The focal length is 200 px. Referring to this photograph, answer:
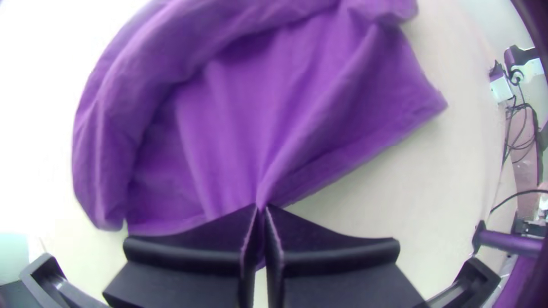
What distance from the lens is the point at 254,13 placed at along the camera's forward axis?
0.472 ft

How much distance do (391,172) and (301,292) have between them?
18.4 centimetres

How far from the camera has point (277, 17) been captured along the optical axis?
0.149m

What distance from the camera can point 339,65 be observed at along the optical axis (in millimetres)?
141

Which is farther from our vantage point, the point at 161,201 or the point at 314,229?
the point at 161,201

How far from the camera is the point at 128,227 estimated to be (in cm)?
15.9

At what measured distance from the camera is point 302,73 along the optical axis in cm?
14.3

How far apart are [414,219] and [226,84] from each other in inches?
9.42

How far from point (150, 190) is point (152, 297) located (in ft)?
0.499

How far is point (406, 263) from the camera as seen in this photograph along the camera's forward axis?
15.8 centimetres

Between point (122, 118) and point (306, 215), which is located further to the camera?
point (306, 215)

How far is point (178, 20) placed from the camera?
124 millimetres

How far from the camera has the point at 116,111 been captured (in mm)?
130

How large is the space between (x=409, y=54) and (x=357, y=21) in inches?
3.01

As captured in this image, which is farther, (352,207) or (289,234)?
(352,207)

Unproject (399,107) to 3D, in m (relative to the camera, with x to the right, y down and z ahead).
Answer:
(0.137, -0.049, 0.153)

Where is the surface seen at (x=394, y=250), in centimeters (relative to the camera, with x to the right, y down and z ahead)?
(3.5, 2.4, 3.8)
